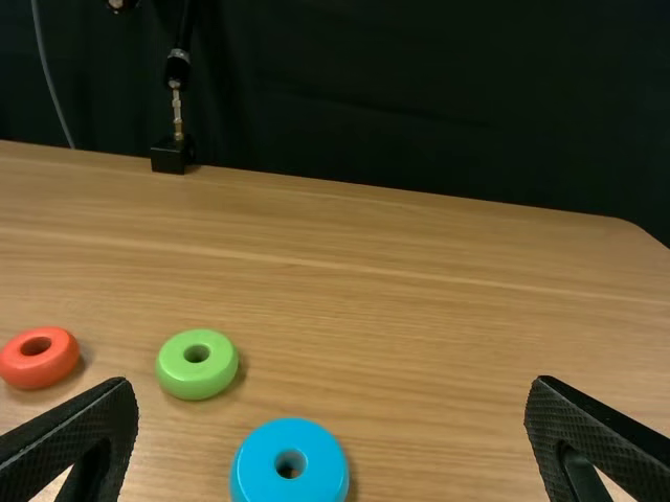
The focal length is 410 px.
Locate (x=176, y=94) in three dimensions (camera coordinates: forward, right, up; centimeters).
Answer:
(56.1, -21.1, 22.0)

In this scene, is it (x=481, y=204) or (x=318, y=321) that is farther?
(x=481, y=204)

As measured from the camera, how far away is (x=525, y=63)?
607 mm

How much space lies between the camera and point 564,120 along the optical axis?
644 millimetres

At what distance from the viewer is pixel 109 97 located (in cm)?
65.2

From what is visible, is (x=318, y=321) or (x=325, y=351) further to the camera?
(x=318, y=321)

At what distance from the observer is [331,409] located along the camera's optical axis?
0.27 metres

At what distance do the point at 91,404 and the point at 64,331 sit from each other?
23.9cm

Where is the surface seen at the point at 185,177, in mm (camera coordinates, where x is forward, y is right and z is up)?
(562, -197, 105)

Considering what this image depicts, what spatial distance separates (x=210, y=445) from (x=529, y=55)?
661 millimetres

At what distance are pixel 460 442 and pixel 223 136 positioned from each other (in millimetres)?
599

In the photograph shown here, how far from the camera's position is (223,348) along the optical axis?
10.96 inches

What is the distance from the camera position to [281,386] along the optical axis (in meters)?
0.28

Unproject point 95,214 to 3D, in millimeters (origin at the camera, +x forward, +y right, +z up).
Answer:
(450, -259, 43)

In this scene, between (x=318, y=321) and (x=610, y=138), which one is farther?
(x=610, y=138)

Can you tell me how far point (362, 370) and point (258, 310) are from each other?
104mm

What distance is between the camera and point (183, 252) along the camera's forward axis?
16.06 inches

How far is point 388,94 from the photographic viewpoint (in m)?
0.64

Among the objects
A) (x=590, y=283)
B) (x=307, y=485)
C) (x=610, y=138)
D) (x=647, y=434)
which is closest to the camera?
(x=647, y=434)

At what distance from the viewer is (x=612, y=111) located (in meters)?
0.63

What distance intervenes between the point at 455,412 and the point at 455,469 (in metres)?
0.04

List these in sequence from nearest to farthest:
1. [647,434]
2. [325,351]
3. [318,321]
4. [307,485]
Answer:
[647,434]
[307,485]
[325,351]
[318,321]
